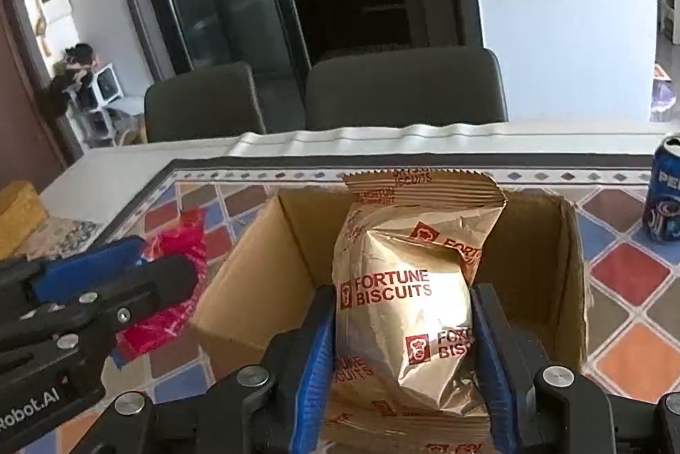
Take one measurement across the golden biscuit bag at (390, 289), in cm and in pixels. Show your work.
Real span: about 3.3 cm
Opposite edges: (336, 284), (470, 298)
Span in the image = sqrt((470 - 336)^2 + (298 - 284)^2) = 135 px
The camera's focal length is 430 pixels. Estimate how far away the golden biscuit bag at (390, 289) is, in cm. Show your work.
Distance = focal length * real span / span in the image = 430 * 3.3 / 135 = 10.5 cm
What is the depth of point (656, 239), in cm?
40.9
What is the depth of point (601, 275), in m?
0.39
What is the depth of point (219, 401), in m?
0.07
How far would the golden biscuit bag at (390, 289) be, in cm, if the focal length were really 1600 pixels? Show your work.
Distance = focal length * real span / span in the image = 1600 * 3.3 / 135 = 39.1 cm
